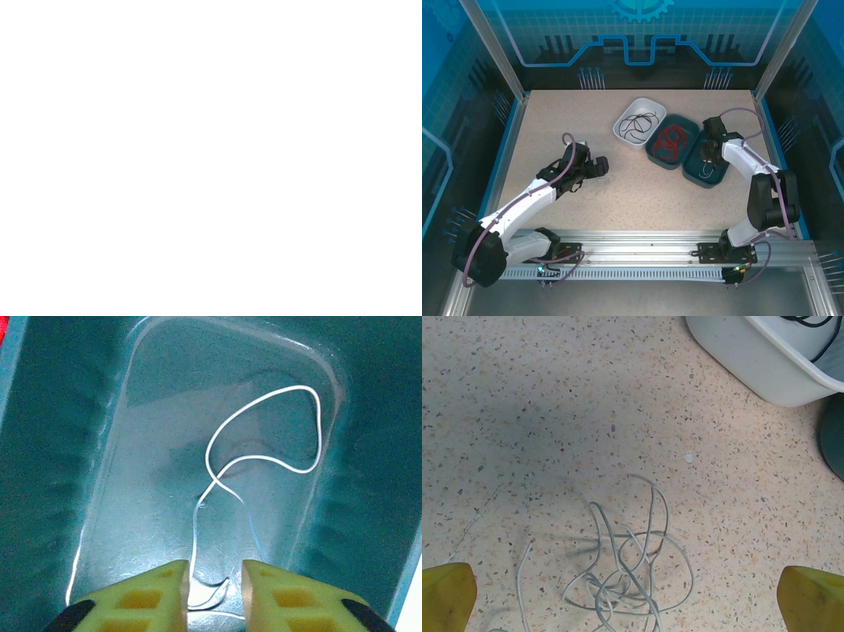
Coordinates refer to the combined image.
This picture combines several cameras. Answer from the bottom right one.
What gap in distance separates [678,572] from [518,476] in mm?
130

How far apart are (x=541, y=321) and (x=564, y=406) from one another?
69 mm

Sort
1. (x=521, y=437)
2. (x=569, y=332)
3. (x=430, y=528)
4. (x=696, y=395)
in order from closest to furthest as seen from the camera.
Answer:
(x=430, y=528) → (x=521, y=437) → (x=569, y=332) → (x=696, y=395)

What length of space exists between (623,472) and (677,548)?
0.221ft

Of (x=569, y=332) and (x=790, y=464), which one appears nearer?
(x=569, y=332)

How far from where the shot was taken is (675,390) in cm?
24.7

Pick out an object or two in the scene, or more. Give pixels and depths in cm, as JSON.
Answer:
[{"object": "table", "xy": [527, 400], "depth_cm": 20.9}, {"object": "white bin", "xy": [738, 345], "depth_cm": 22.8}]

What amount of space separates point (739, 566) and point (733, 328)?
176mm

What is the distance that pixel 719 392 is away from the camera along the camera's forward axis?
26.0 centimetres

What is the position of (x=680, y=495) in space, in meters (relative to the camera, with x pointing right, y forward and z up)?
(0.036, 0.231, -0.016)

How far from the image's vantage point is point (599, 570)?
7.99 inches

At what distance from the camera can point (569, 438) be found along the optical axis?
21.3cm

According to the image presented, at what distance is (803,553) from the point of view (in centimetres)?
25.5

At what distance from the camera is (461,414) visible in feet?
0.637

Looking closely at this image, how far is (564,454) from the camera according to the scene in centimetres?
21.0

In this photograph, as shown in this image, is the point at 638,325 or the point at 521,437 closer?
the point at 521,437

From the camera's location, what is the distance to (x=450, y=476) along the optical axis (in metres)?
0.185

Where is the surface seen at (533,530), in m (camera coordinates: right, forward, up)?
(-0.064, 0.195, -0.037)
